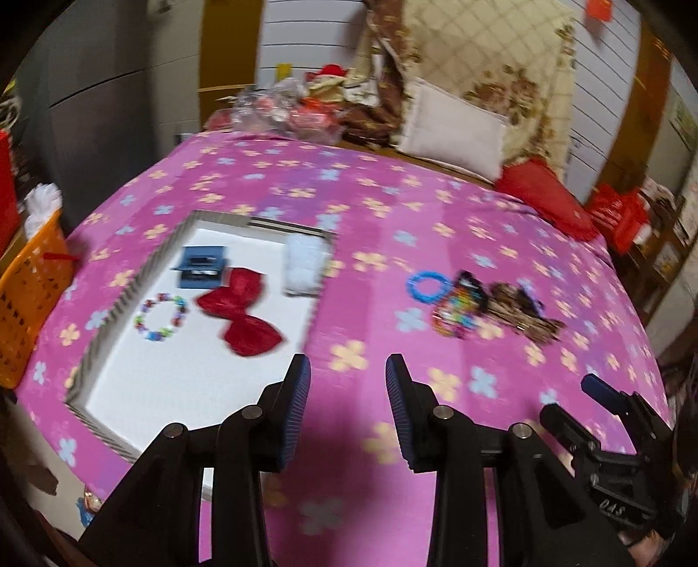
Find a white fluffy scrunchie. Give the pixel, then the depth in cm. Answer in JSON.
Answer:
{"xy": [305, 264], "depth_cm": 29.7}

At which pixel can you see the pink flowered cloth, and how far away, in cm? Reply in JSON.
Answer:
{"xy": [392, 196], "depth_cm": 52.8}

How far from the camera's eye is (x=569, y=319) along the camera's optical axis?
37.1 centimetres

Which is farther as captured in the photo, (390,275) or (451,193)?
(451,193)

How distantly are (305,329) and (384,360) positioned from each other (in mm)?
92

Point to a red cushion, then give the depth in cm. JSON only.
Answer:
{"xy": [545, 196], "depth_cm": 66.6}

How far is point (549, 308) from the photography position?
1.243 ft

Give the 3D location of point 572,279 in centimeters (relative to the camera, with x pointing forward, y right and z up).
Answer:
(46.0, 51.3, 3.1)

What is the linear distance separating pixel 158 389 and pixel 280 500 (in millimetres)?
160

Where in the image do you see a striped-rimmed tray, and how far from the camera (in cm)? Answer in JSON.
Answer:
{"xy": [130, 289], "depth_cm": 24.3}

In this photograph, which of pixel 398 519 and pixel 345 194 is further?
pixel 345 194

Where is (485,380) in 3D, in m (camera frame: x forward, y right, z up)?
(0.274, 0.160, -0.103)

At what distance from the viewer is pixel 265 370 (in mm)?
248

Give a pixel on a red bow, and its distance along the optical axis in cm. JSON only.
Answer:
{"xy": [242, 312], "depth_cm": 26.8}

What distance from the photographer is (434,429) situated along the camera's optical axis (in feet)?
0.229

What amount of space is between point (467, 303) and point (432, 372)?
11.9cm

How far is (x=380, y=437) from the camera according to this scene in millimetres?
222

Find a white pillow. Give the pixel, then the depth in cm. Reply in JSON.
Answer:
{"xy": [453, 130], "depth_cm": 79.7}

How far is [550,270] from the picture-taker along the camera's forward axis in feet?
1.513

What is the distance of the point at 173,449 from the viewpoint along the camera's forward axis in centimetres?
5.9

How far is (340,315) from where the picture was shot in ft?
1.013

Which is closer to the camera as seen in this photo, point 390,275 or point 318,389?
point 318,389

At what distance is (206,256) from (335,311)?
178 millimetres
